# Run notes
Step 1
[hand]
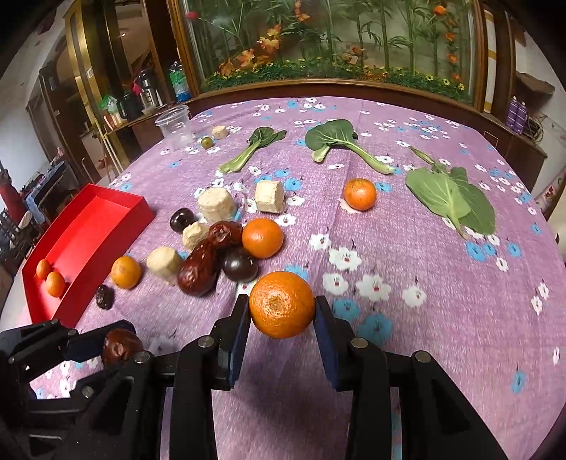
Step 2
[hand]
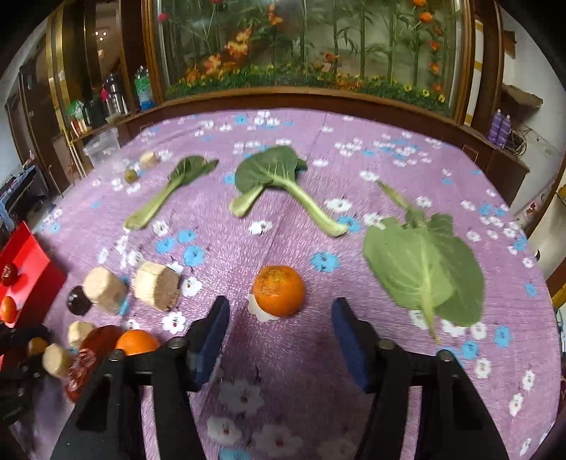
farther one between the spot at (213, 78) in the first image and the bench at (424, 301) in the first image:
the spot at (213, 78) in the first image
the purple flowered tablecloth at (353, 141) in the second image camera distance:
34 cm
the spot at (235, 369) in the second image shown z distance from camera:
12 cm
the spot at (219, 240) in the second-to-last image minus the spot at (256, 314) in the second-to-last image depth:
6 cm
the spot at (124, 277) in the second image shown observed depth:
16 cm
